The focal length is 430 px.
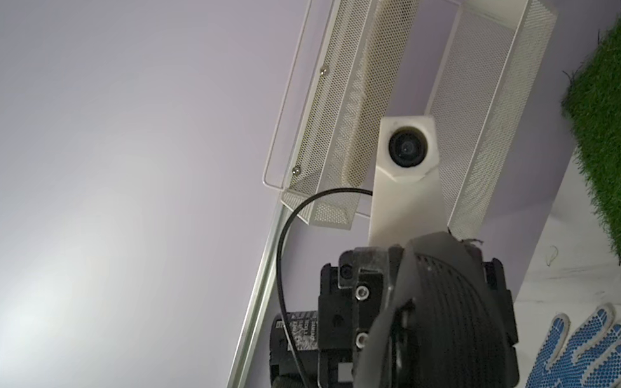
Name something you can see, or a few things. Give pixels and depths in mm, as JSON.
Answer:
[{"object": "black mouse", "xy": [453, 378], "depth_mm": 90}]

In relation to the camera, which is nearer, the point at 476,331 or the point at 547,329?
the point at 476,331

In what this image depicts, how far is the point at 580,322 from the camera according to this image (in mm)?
489

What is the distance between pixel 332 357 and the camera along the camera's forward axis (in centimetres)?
22.2

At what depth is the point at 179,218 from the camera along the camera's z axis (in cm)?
70.9

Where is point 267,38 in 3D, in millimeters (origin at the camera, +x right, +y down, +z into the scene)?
(-57, -209, 651)

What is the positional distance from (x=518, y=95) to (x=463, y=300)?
48.6 centimetres

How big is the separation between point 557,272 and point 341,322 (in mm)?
481

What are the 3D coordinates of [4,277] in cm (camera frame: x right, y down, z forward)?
(-48.0, 12.8, 74.2)

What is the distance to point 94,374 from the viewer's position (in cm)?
76.6

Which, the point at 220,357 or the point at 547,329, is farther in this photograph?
the point at 220,357

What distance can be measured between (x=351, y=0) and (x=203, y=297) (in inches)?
19.23

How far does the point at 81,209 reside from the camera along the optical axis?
715mm

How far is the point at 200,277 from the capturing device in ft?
2.375

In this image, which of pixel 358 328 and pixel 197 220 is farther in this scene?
pixel 197 220

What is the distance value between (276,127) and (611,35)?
19.22 inches

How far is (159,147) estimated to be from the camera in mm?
690

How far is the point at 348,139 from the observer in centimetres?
52.0
